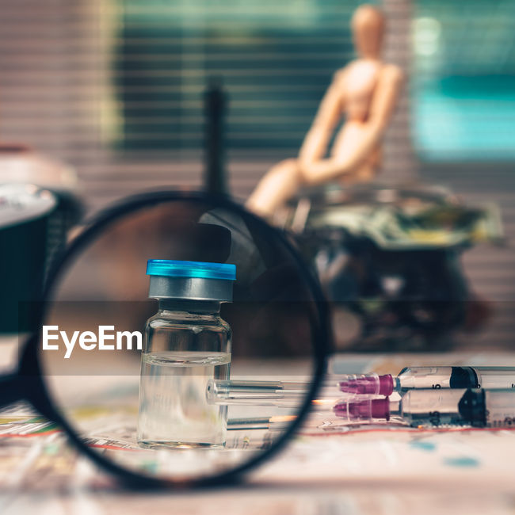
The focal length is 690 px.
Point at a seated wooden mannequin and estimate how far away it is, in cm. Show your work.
Location: (358, 129)
Endpoints: (271, 216), (384, 17)
Apparent span = sqrt((384 - 271)^2 + (216 - 17)^2) = 229 px
Actual span: about 14.4 cm
Distance = focal length * actual span / apparent span = 690 * 14.4 / 229 = 43.4 cm
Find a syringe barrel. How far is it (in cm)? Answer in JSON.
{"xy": [513, 407], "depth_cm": 20.0}
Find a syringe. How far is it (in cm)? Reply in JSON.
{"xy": [428, 383], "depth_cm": 20.2}
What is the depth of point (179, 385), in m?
0.196
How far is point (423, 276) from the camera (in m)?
0.358
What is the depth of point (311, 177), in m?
0.405
